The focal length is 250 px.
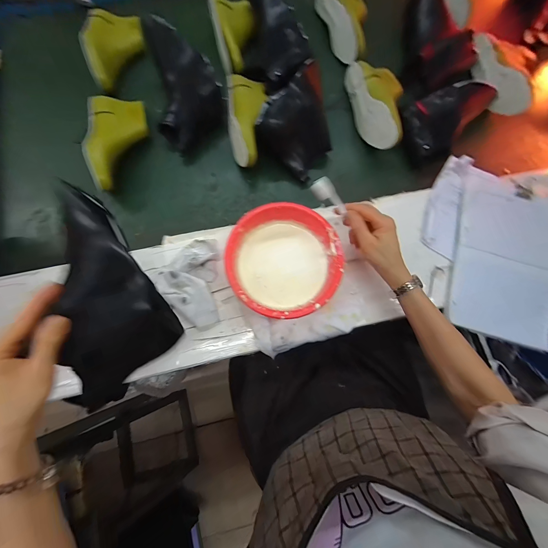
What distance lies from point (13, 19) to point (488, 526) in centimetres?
128.2

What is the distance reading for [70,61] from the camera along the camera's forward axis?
62.9 cm

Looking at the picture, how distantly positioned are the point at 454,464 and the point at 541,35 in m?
1.07

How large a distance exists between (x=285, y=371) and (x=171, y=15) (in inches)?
38.37

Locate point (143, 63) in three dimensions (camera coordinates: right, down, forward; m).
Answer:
(-0.322, -0.519, 0.612)

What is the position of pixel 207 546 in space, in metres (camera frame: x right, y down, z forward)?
(-0.259, 1.066, 0.972)

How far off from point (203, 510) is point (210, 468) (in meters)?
0.14

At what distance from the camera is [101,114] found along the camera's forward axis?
20.51 inches

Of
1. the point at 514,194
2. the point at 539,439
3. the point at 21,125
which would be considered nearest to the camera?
the point at 539,439

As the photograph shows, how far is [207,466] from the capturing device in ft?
3.56

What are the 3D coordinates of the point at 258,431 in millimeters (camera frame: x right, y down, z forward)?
(-29, 295, 467)

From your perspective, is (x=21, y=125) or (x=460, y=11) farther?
(x=460, y=11)

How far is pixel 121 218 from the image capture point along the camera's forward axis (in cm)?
53.3

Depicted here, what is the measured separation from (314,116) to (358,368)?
52.1 centimetres

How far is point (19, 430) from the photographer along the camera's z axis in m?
0.25

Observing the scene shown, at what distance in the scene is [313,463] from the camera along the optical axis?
0.28 metres

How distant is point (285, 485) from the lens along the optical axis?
0.810ft

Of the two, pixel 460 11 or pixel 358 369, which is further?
pixel 460 11

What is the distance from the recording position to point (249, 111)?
0.52 m

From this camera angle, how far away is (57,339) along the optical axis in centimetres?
28.4

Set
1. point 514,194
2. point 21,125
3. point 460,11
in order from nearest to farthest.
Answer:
point 514,194 → point 21,125 → point 460,11

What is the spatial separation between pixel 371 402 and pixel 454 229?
0.37 metres

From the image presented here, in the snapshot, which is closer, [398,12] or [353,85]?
[353,85]
